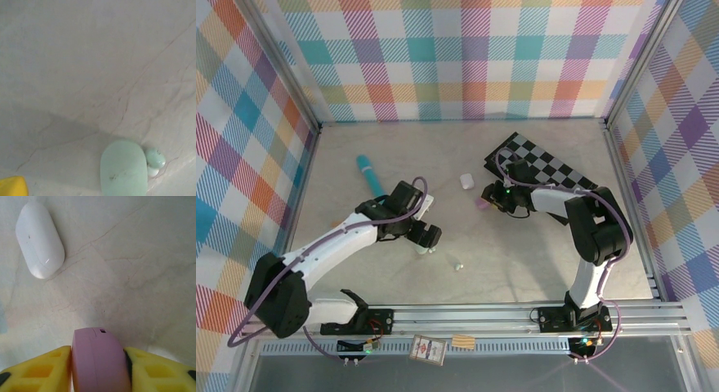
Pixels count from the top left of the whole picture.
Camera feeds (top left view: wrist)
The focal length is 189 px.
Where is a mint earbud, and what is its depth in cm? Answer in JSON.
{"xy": [155, 157], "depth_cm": 17.6}
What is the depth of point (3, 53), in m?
0.173
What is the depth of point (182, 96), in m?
0.186
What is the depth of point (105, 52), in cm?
17.9
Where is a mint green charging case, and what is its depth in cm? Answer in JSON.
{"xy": [123, 172], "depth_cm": 15.7}
